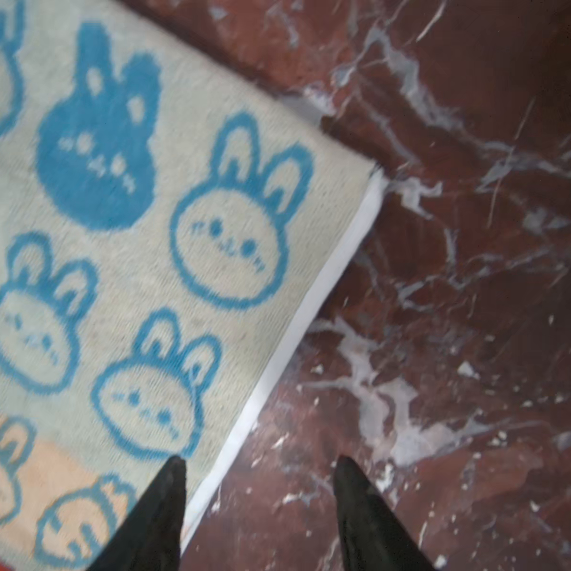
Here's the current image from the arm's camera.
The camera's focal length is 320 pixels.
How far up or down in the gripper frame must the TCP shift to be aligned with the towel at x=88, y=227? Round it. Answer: Go 2 inches up.
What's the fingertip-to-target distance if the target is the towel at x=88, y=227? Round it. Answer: Estimated at 4 inches.
